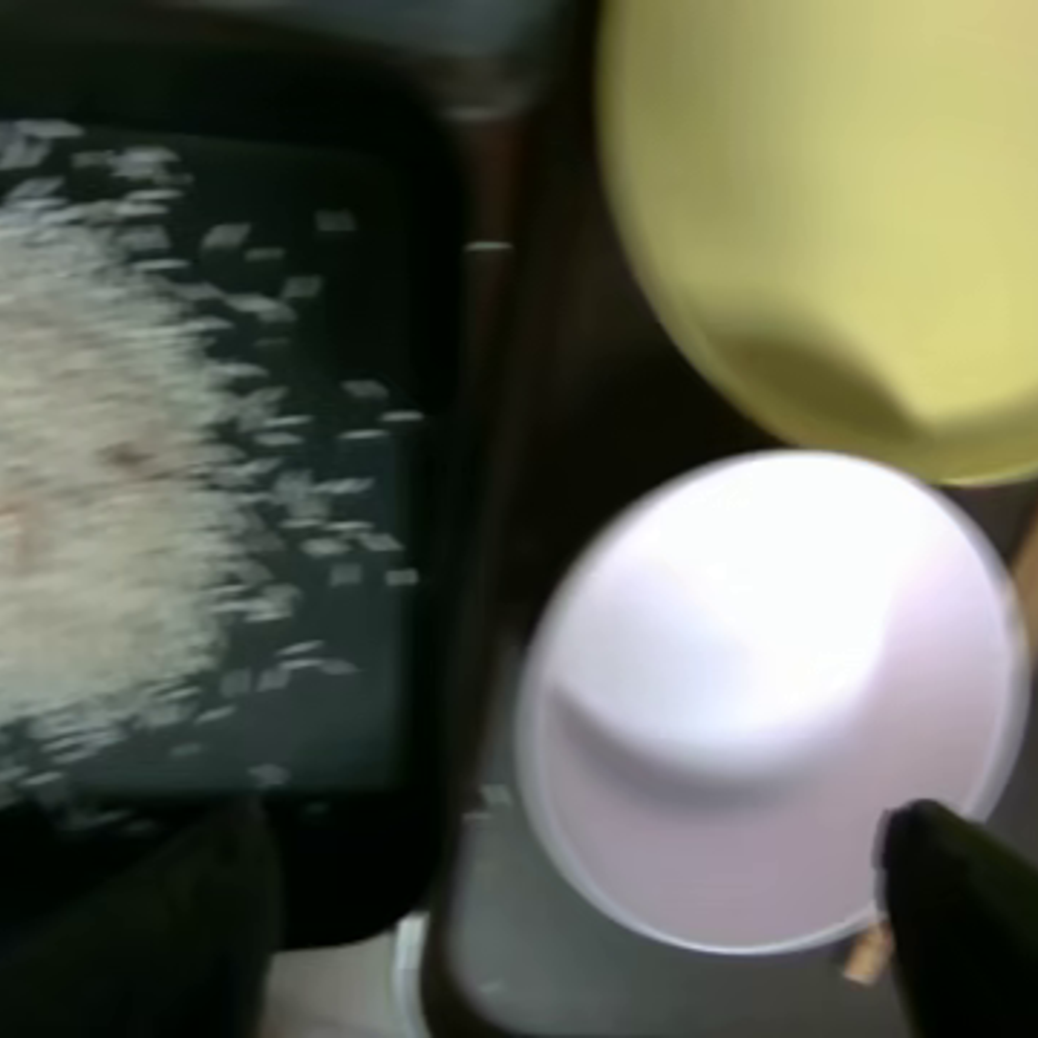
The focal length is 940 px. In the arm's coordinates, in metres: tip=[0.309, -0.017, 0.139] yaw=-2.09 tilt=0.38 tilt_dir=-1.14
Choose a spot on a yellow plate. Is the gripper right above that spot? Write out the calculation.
Yellow plate: pixel (950, 191)
Spot straight below the gripper: (441, 568)
Offset right in the picture ≈ 0.135 m
Offset up in the picture ≈ 0.098 m
Picture right, in the arm's axes = (cos(yaw), sin(yaw)) = (cos(-2.09), sin(-2.09)) = (-0.496, -0.868)
Picture up, in the arm's axes = (-sin(yaw), cos(yaw)) = (0.868, -0.496)
Move = offset right × picture right + offset up × picture up = 0.135 × (-0.496, -0.868) + 0.098 × (0.868, -0.496) = (0.018, -0.166) m
Goal = tip + move = (0.309, -0.017) + (0.018, -0.166) = (0.327, -0.183) m
Length of the move = √(0.018² + (-0.166)²) = 0.167 m
Lined up (within 0.02 m)? 0.167 ≥ 0.02, so no
